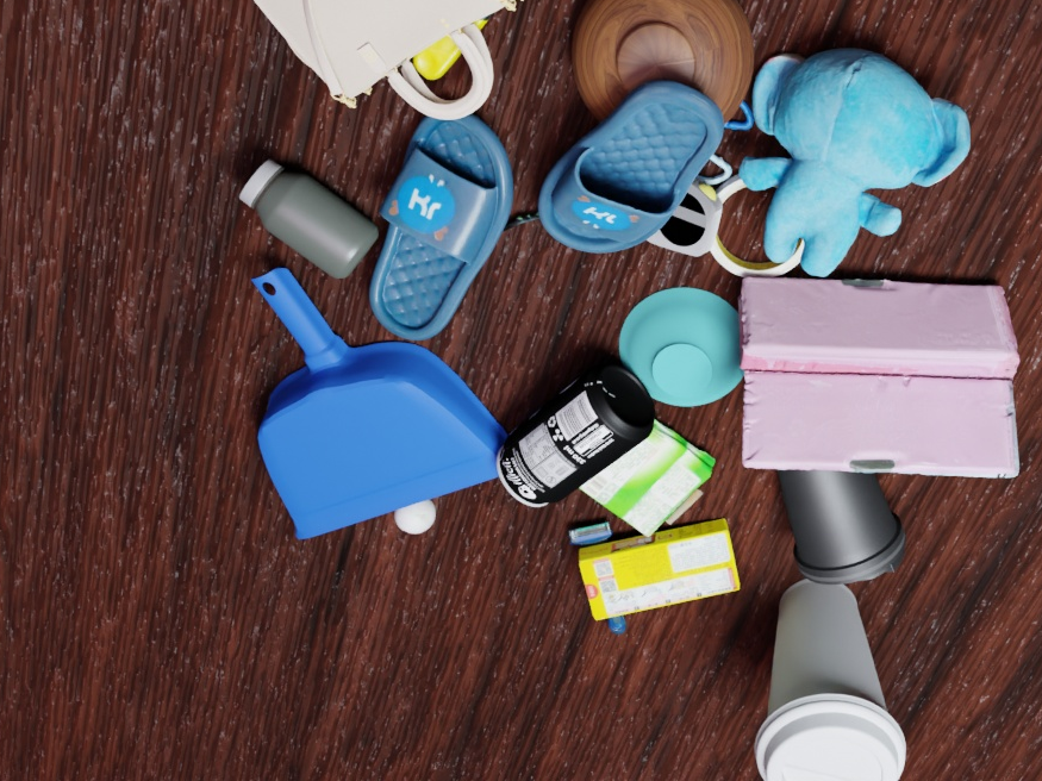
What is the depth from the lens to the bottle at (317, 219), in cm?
93.9
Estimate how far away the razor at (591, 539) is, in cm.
112.1
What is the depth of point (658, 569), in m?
1.082
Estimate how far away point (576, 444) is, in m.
0.960
